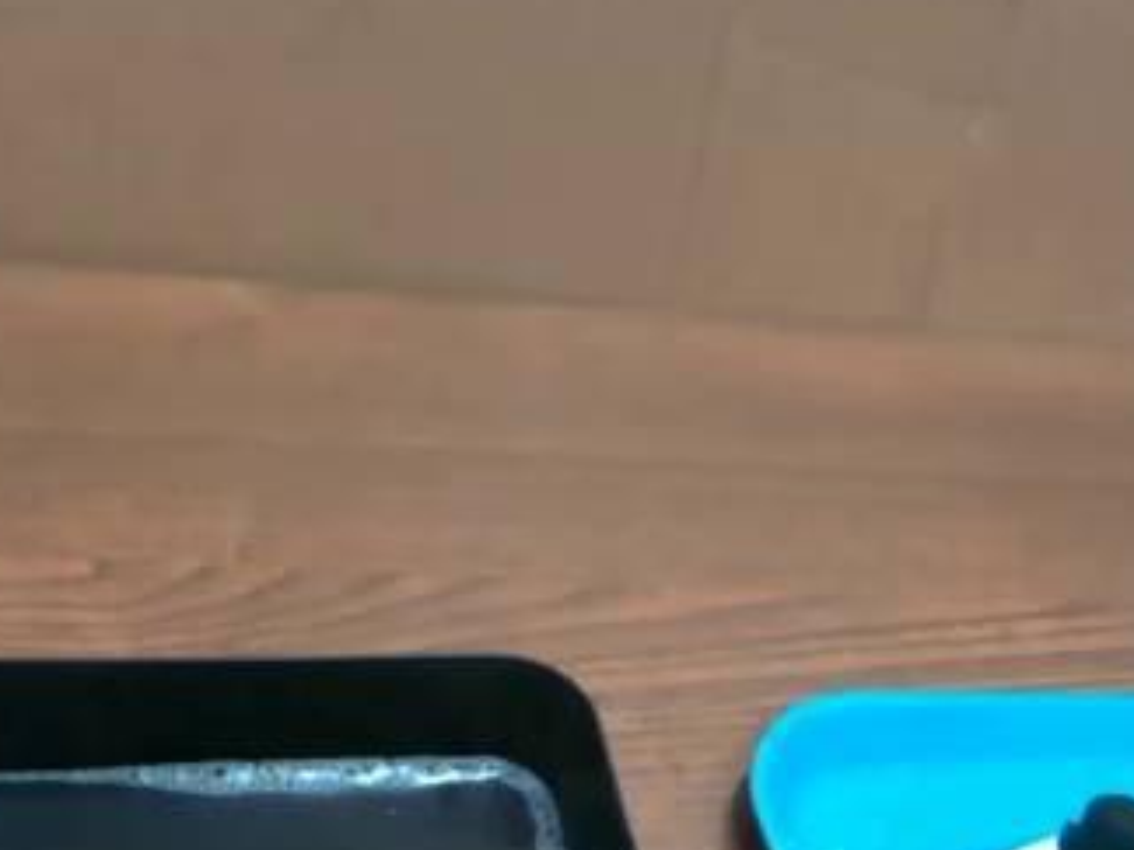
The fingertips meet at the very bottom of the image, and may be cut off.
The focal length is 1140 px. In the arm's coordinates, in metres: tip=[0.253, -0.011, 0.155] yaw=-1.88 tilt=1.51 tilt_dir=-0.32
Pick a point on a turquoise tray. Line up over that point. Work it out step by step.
Turquoise tray: at (925, 774)
Going straight down, the gripper lands: below the image
Offset right in the image ≈ 0.147 m
Offset up in the image ≈ 0.181 m
Image right, in the arm's axes = (cos(yaw), sin(yaw)) = (cos(-1.88), sin(-1.88)) = (-0.304, -0.953)
Image up, in the arm's axes = (-sin(yaw), cos(yaw)) = (0.953, -0.304)
Move = offset right × image right + offset up × image up = 0.147 × (-0.304, -0.953) + 0.181 × (0.953, -0.304) = (0.128, -0.195) m
Target = tip + move = (0.253, -0.011) + (0.128, -0.195) = (0.381, -0.206) m
Length of the move = √(0.128² + (-0.195)²) = 0.233 m
Already lined up (within 0.02 m)? 0.233 ≥ 0.02, so no
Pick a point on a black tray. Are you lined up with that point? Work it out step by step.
Black tray: at (211, 725)
Going straight down, the gripper lands: below the image
Offset right in the image ≈ -0.061 m
Offset up in the image ≈ 0.161 m
Image right, in the arm's axes = (cos(yaw), sin(yaw)) = (cos(-1.88), sin(-1.88)) = (-0.304, -0.953)
Image up, in the arm's axes = (-sin(yaw), cos(yaw)) = (0.953, -0.304)
Move = offset right × image right + offset up × image up = -0.061 × (-0.304, -0.953) + 0.161 × (0.953, -0.304) = (0.172, 0.009) m
Target = tip + move = (0.253, -0.011) + (0.172, 0.009) = (0.425, -0.002) m
Length of the move = √(0.172² + 0.009²) = 0.172 m
Lined up (within 0.02 m)? 0.172 ≥ 0.02, so no
